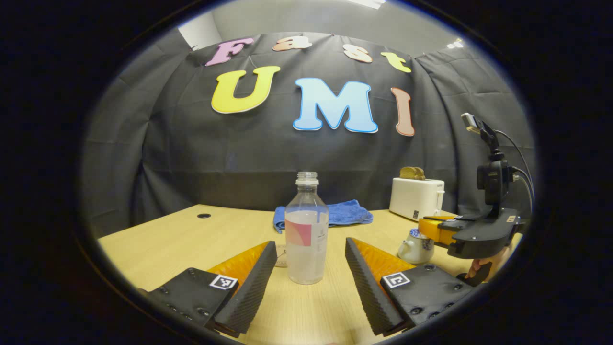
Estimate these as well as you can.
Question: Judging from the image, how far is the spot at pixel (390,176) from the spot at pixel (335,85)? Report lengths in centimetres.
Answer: Estimated: 54 centimetres.

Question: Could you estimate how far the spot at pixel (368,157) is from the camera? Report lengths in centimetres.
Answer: 61 centimetres, roughly.

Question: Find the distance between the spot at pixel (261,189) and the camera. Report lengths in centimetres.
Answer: 61 centimetres, roughly.

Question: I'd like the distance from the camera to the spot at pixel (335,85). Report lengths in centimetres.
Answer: It's about 60 centimetres away.

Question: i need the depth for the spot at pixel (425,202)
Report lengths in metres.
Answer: Its depth is about 0.40 metres.

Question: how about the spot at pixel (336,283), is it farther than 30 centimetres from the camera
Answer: no

